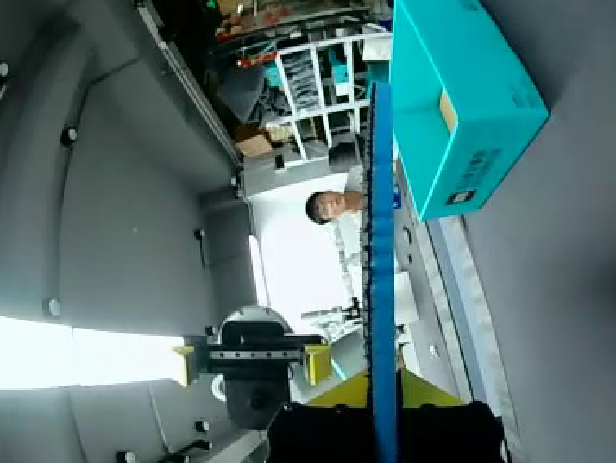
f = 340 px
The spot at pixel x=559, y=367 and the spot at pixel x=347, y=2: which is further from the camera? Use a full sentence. Of the pair the spot at pixel x=559, y=367 and the spot at pixel x=347, y=2, the one farther out is the spot at pixel x=347, y=2.
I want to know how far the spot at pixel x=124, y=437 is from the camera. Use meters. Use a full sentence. The depth of the spot at pixel x=124, y=437 is 2.34 meters.
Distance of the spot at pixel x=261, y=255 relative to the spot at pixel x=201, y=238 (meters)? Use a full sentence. The distance separating the spot at pixel x=201, y=238 and the spot at pixel x=261, y=255 is roughly 1.04 meters.
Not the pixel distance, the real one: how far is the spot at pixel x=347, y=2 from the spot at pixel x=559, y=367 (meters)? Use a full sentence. From the spot at pixel x=347, y=2 to the spot at pixel x=559, y=367 it is 3.52 meters.
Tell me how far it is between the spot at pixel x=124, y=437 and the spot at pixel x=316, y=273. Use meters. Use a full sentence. The estimated distance from the spot at pixel x=316, y=273 to the spot at pixel x=124, y=437 is 3.32 meters.
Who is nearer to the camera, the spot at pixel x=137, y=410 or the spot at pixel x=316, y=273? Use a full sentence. From the camera's viewpoint, the closer of the spot at pixel x=137, y=410 and the spot at pixel x=316, y=273 is the spot at pixel x=137, y=410.
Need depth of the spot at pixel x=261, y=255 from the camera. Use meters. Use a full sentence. The camera sees the spot at pixel x=261, y=255 at a depth of 5.13 meters.
